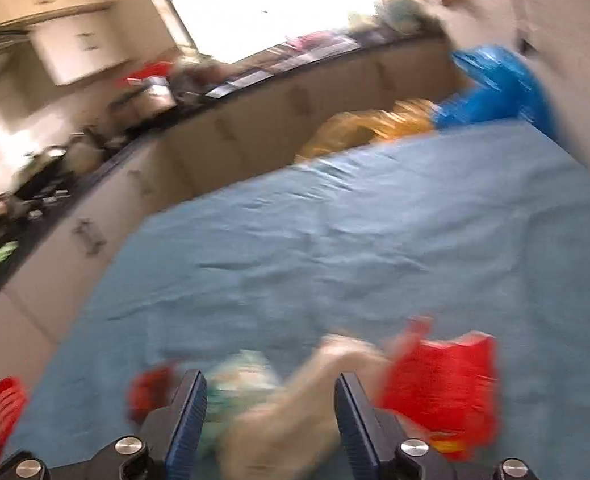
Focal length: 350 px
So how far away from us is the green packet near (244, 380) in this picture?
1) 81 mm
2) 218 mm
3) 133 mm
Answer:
2
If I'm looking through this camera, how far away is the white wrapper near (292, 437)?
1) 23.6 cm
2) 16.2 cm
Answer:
2
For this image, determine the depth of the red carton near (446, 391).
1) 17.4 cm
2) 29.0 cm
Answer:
1
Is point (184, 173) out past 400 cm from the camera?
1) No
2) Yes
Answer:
1
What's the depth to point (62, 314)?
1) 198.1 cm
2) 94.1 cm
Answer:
2
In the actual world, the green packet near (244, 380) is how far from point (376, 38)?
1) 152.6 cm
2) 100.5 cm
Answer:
1
